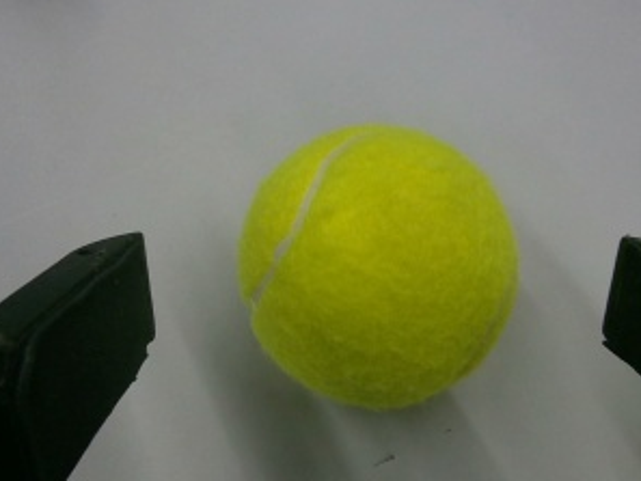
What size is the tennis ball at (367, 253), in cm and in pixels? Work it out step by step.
Actual size ≈ 5.7 cm
Edges: (300, 152), (453, 381)
Size in pixels = √((453 - 300)² + (381 - 152)²) = 275 px
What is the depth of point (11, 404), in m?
0.054
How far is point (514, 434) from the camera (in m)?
0.130
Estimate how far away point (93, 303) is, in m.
0.070
